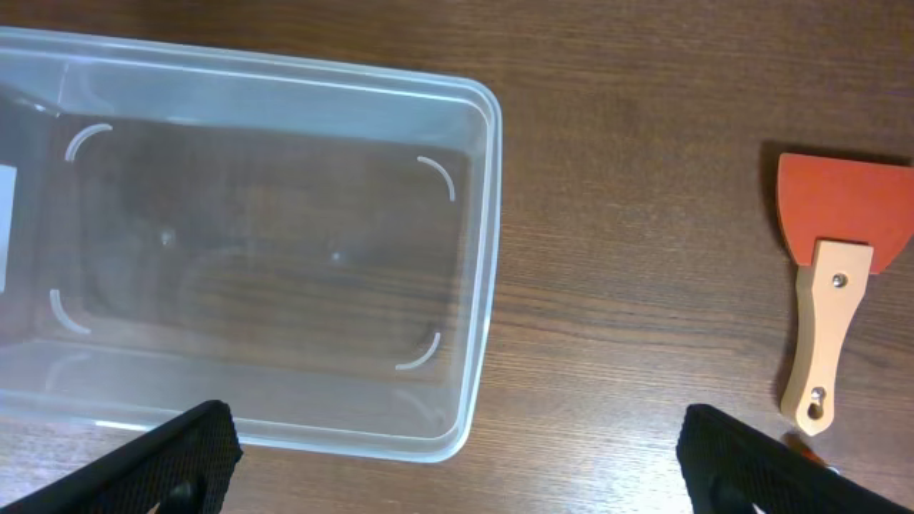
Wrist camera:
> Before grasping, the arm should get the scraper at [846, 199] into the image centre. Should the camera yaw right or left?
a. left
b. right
b
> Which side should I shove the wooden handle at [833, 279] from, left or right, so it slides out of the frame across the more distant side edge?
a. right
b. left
a
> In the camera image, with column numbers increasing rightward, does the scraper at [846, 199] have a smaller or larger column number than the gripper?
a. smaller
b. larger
b
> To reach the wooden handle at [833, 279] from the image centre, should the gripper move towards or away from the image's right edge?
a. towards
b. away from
a
